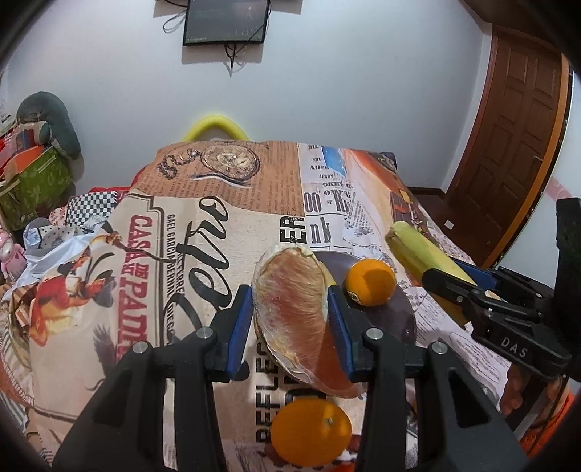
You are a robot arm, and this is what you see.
the surface at x=195, y=289 or the surface at x=328, y=181 in front	the surface at x=195, y=289
the surface at x=333, y=221 observed depth	14.8 inches
deeper object, the surface at x=411, y=360 vs the surface at x=299, y=82	the surface at x=299, y=82
